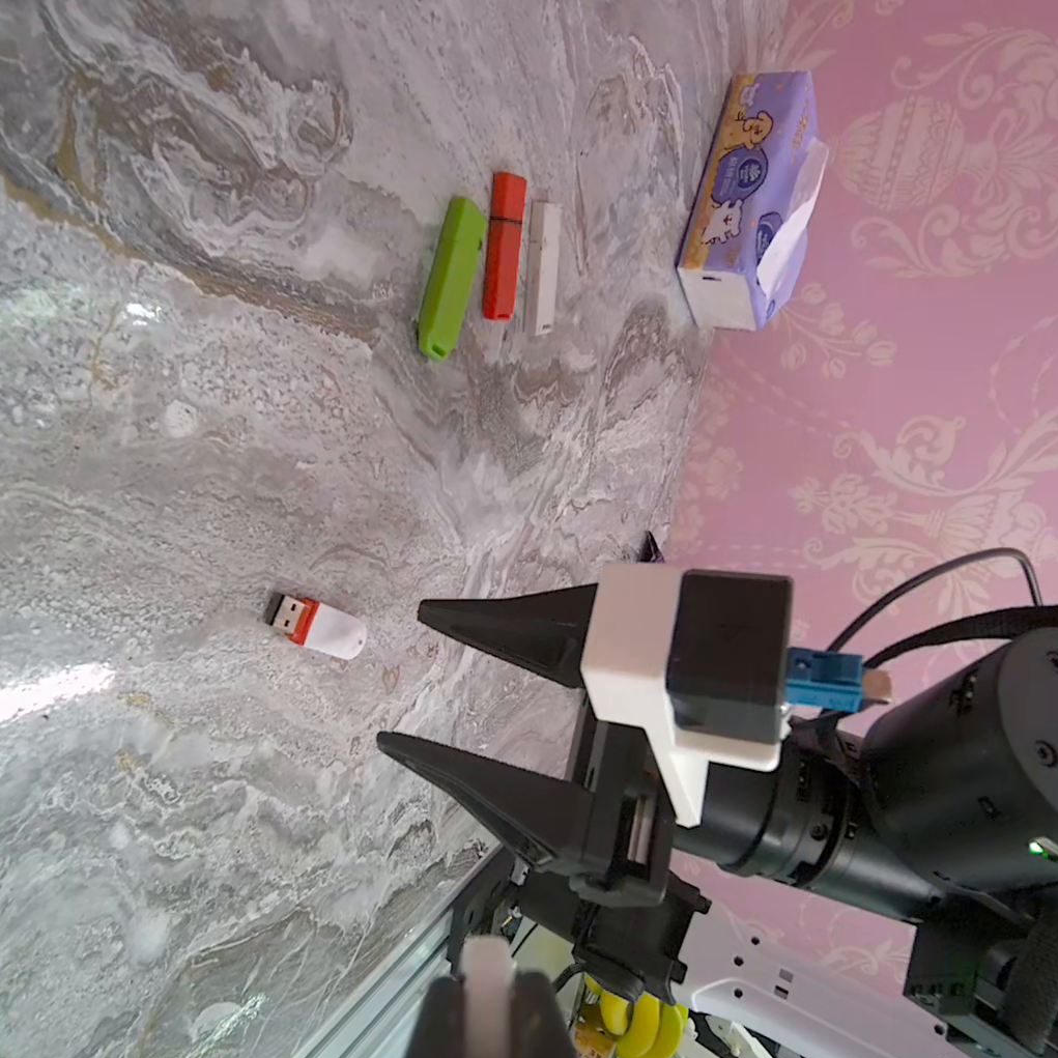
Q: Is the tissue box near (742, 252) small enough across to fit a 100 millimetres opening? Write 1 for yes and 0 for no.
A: 1
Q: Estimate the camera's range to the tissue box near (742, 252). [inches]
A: 19.2 inches
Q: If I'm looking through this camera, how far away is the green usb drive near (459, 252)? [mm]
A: 282 millimetres
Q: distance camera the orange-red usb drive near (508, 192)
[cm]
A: 30.0 centimetres
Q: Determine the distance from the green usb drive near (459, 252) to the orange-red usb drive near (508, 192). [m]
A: 0.042 metres
